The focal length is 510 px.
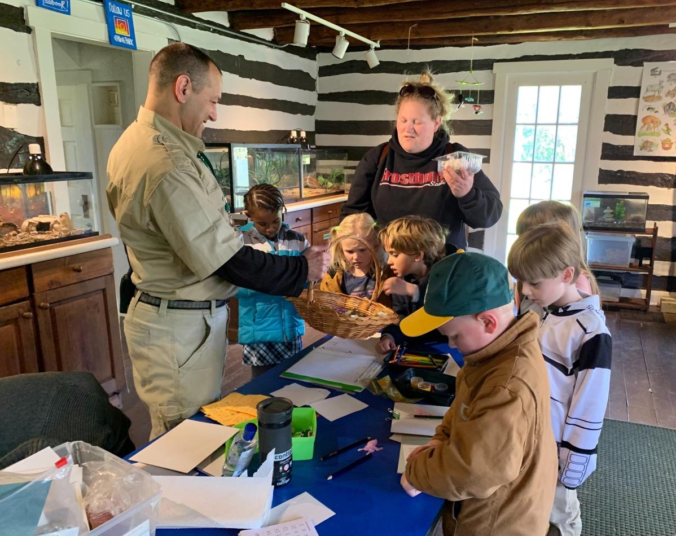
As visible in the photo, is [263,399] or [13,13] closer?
[263,399]

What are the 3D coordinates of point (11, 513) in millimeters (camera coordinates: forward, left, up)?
(736, 473, -356)

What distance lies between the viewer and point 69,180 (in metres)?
2.84

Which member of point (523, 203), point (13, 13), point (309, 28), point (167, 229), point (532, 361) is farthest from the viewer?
point (523, 203)

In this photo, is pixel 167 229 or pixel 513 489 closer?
pixel 513 489

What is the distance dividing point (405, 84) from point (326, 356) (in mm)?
1213

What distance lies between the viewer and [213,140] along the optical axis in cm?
441

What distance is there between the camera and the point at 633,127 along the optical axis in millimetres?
4906

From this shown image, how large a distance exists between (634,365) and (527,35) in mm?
3203

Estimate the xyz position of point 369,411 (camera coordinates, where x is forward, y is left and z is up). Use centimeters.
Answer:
(144, -9, -41)

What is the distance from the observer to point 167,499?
3.43ft

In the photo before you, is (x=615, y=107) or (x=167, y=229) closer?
(x=167, y=229)

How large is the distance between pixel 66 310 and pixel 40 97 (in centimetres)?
131

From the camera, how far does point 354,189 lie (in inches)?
96.5

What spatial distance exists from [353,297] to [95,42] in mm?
2743

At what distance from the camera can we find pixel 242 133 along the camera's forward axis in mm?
4765

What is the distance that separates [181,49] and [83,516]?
1.24m

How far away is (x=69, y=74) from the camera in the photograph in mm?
4300

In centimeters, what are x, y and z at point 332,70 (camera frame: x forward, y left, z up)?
(597, 6, 232)

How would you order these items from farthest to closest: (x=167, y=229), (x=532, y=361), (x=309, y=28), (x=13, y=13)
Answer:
(x=309, y=28)
(x=13, y=13)
(x=167, y=229)
(x=532, y=361)

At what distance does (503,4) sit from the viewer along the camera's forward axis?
3956mm

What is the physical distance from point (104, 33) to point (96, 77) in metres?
0.94

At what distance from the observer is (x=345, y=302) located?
1760 mm
